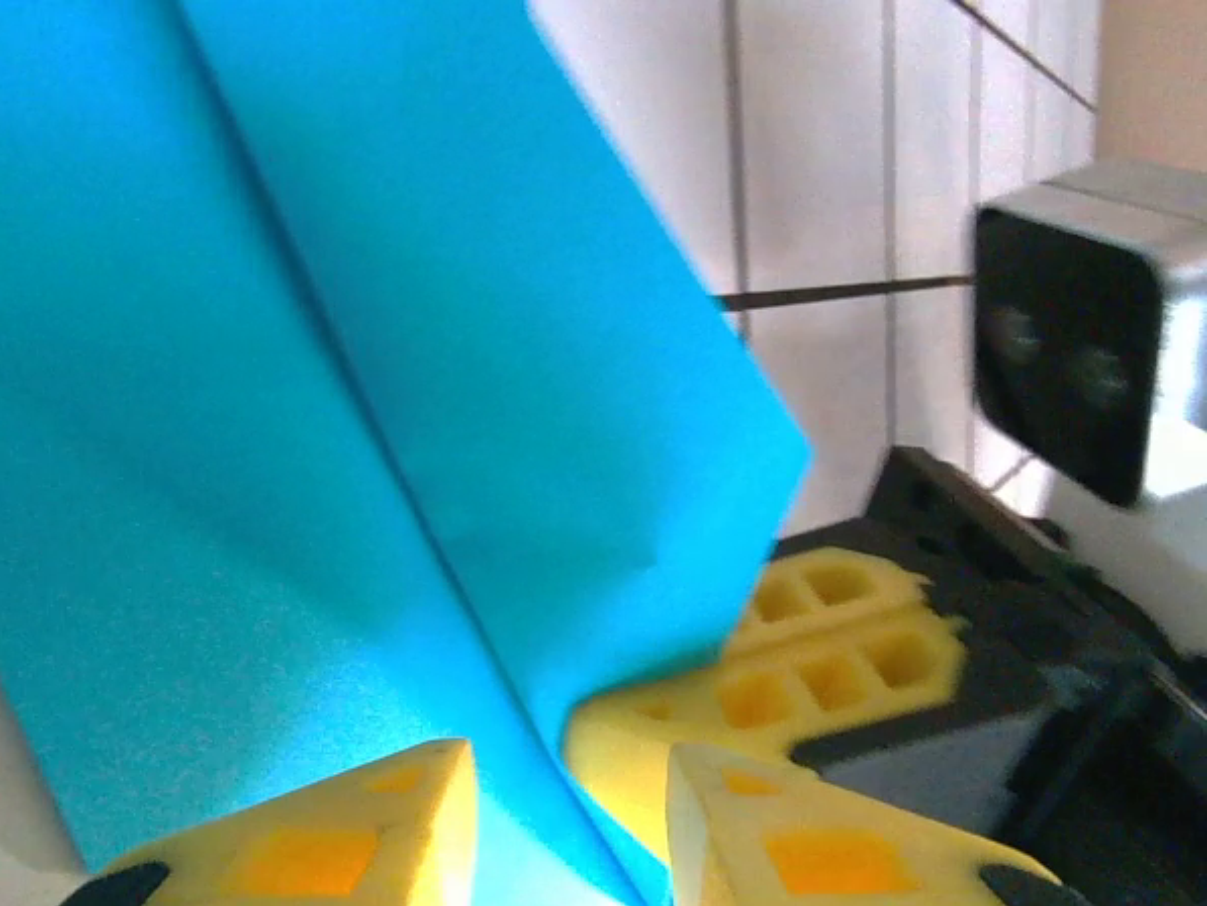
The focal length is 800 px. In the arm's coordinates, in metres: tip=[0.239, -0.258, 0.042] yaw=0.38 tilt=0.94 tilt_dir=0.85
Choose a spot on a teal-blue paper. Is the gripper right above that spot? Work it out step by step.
Teal-blue paper: at (346, 435)
Going straight down, the gripper lands at: (386, 715)
Offset right in the image ≈ -0.006 m
Offset up in the image ≈ 0.040 m
Image right, in the arm's axes = (cos(yaw), sin(yaw)) = (cos(0.38), sin(0.38)) = (0.929, 0.371)
Image up, in the arm's axes = (-sin(yaw), cos(yaw)) = (-0.371, 0.929)
Move = offset right * image right + offset up * image up = -0.006 * (0.929, 0.371) + 0.040 * (-0.371, 0.929) = (-0.020, 0.035) m
New position = tip + move = (0.239, -0.258) + (-0.020, 0.035) = (0.219, -0.223) m
Distance to move = sqrt((-0.020)^2 + 0.035^2) = 0.040 m
Lined up (within 0.02 m)? 0.040 >= 0.02, so no
